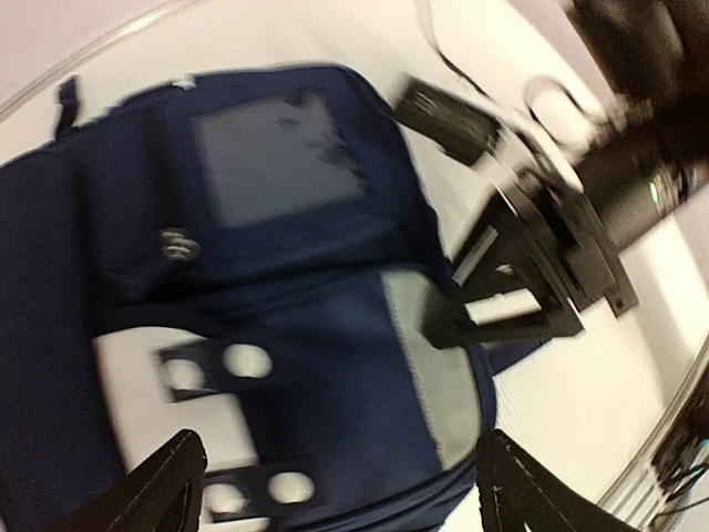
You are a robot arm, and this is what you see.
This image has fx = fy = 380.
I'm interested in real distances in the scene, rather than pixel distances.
1. What's the length of the vector from the point at 53,169 to the point at 143,54?
roughly 23.1 cm
2. What's the camera's distance to the navy fabric at 310,333?
roughly 18.2 cm
3. How far off is the point at 651,126 from whoever took this picture?
roughly 13.9 cm
